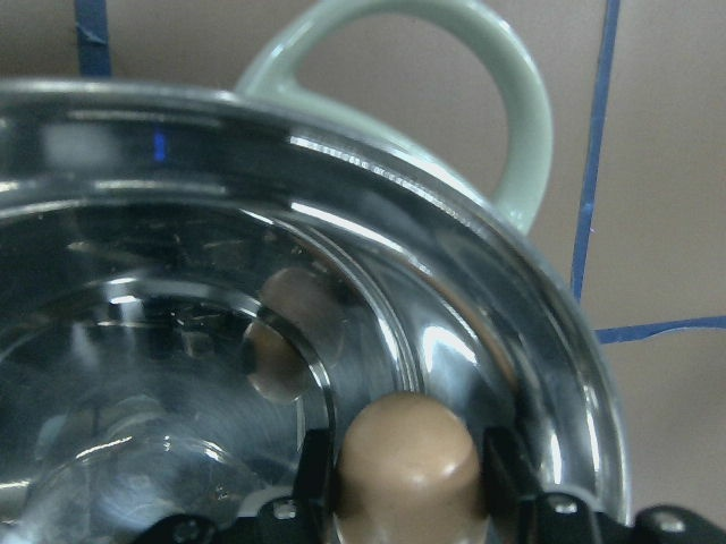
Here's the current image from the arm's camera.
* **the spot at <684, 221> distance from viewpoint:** 32 centimetres
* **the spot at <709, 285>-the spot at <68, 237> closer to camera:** the spot at <68, 237>
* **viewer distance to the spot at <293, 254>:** 17 centimetres
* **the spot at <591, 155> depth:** 28 centimetres
